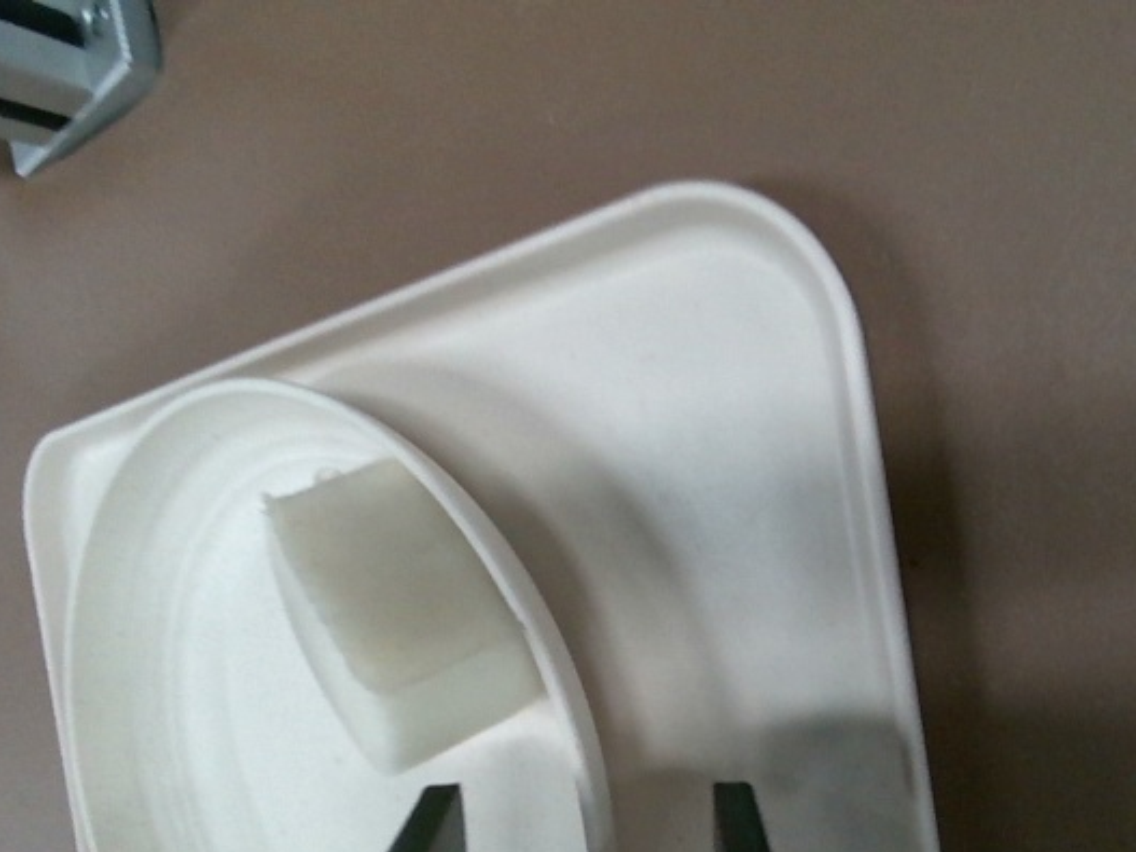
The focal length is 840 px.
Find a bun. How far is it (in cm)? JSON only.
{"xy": [399, 615], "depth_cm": 17.2}
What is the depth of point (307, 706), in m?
0.243
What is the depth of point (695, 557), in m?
0.172
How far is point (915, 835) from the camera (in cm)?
15.4
